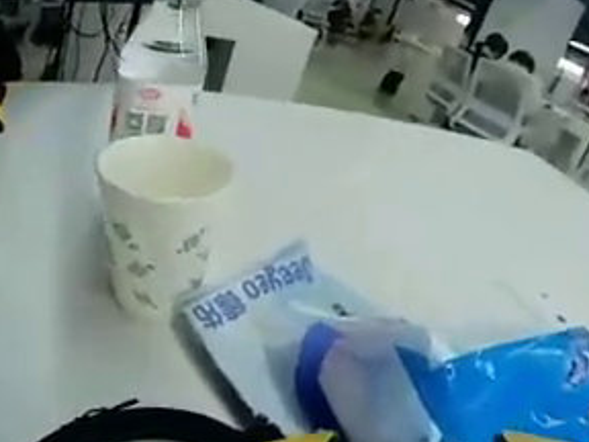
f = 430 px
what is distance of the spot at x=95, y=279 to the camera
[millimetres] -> ~252 mm
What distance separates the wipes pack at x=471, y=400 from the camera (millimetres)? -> ~135 mm
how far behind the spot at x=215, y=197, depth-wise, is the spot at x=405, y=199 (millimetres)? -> ~272 mm
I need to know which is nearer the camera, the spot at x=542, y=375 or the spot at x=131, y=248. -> the spot at x=542, y=375
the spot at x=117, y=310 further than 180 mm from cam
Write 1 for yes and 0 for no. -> 1
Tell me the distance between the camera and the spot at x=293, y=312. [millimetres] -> ~247 mm
